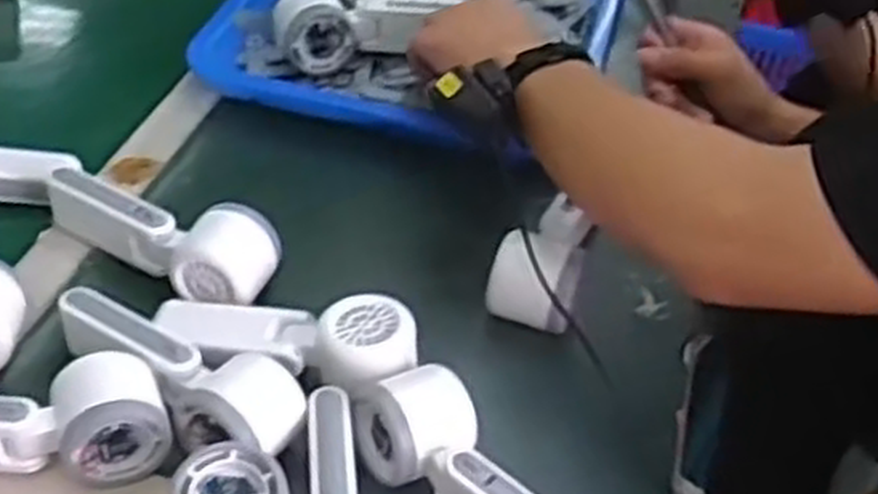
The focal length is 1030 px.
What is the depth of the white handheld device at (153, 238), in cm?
67.5
